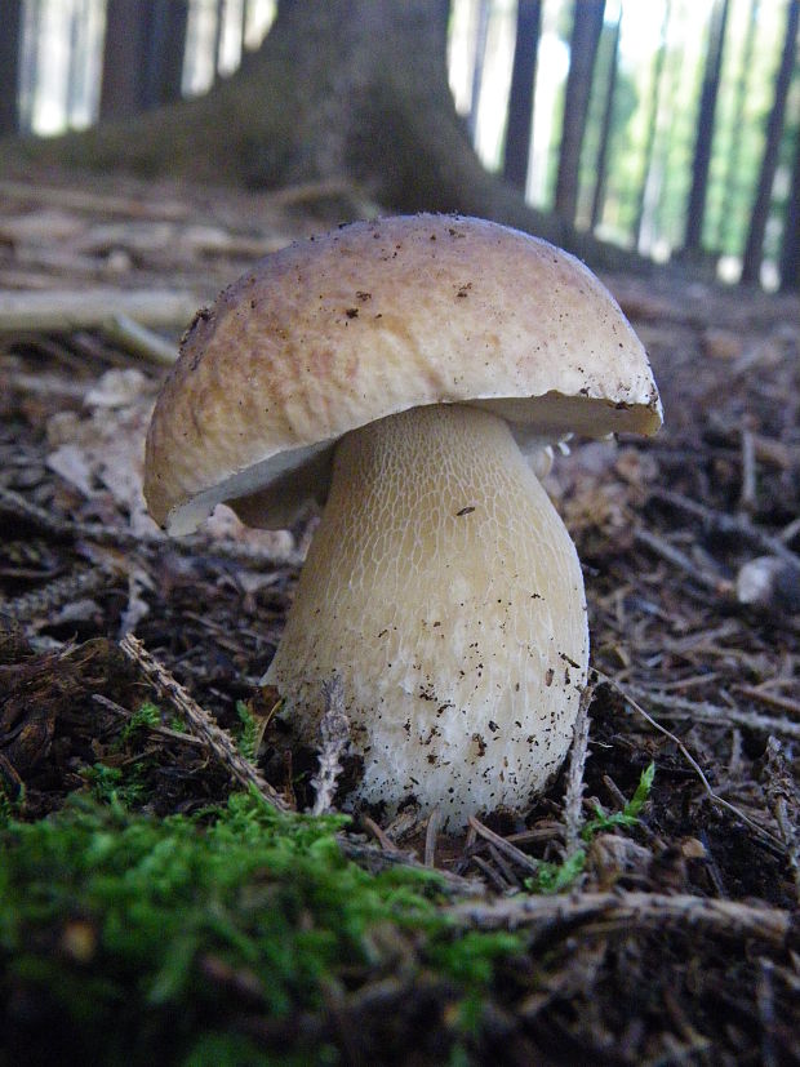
depth reading for the fallen twig seen at (629, 914)	0.18 m.
depth of point (376, 338)	0.22 m.
camera depth of the mushroom cap seen at (385, 358)	0.22 m.
the mushroom cap seen at (385, 358) to the fallen twig seen at (629, 914) straight line	0.11 m.
point (750, 859) z-depth	0.23 m.
camera depth of the mushroom seen at (413, 488)	0.26 m.
viewer distance to point (764, 883)	0.22 m.
point (614, 852) distance from viewpoint	0.20 m.
